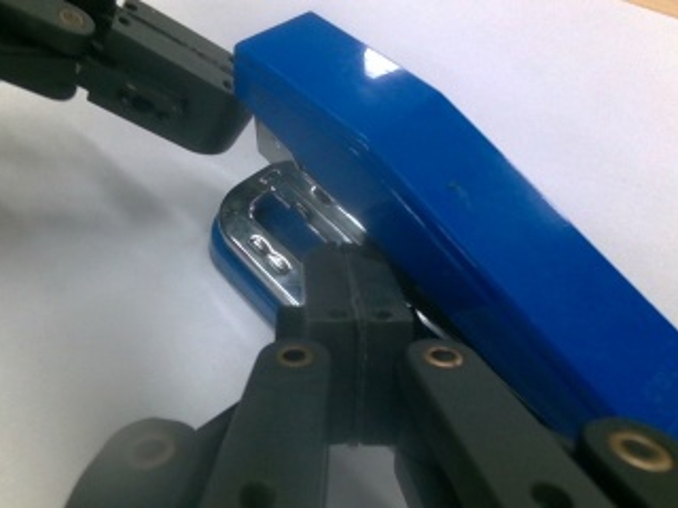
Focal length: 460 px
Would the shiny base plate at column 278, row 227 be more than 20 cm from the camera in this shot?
no

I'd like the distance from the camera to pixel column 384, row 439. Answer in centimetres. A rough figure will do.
8

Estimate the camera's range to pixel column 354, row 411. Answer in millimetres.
73

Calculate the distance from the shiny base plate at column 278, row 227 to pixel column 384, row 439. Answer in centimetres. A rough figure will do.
6

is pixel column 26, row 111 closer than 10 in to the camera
yes

